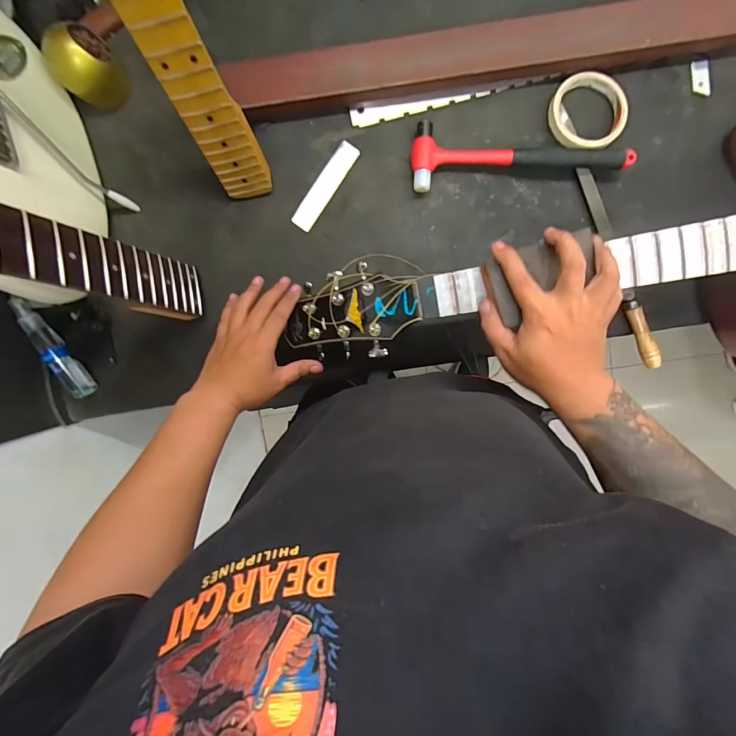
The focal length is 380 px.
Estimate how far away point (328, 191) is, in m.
0.48
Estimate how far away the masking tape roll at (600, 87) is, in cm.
45.5
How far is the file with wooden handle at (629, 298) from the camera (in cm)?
47.6
